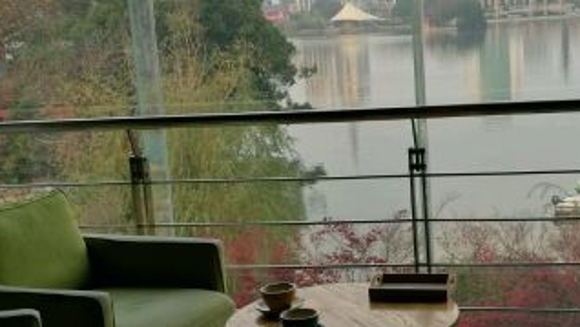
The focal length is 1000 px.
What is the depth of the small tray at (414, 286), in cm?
336.4
